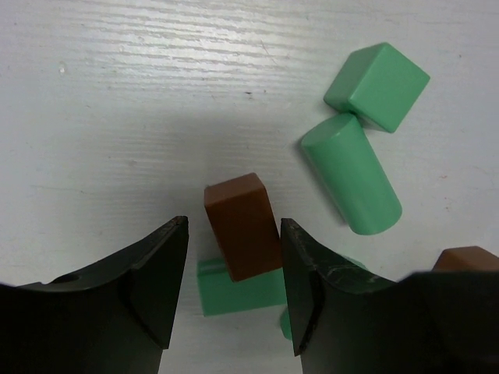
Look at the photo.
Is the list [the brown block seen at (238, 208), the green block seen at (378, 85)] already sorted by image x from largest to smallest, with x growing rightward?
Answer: No.
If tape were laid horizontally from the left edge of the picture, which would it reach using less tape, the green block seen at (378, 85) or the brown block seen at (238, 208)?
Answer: The brown block.
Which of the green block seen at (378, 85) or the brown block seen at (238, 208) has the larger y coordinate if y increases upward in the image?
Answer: The green block.
